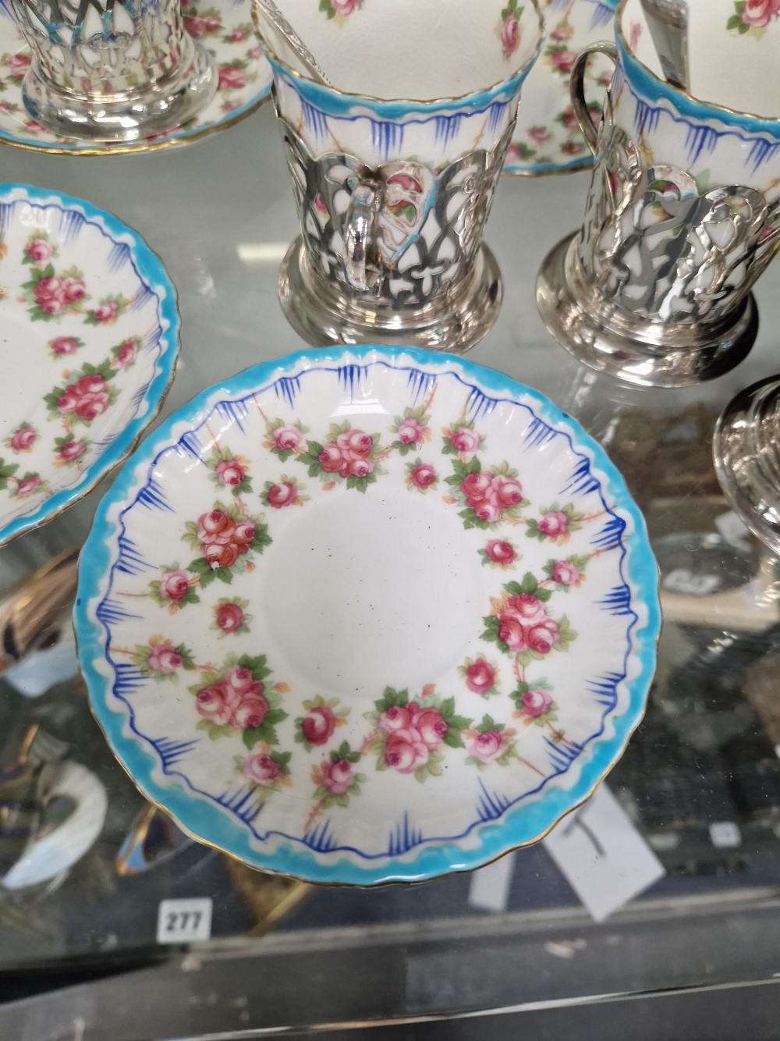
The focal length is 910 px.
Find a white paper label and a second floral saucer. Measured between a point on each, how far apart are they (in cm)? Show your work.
White paper label: pixel (604, 854), depth ≈ 18.9 cm
Second floral saucer: pixel (366, 613), depth ≈ 19.8 cm
Gap in the image plane ≈ 7.0 cm
Depth gap = 19.8 - 18.9 = 0.9 cm
Distance = √(gap in the image plane² + depth gap²) = √(7.0² + 0.9²) = 7.1 cm
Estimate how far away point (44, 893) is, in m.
0.183
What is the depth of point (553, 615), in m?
0.198
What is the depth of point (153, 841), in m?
0.187
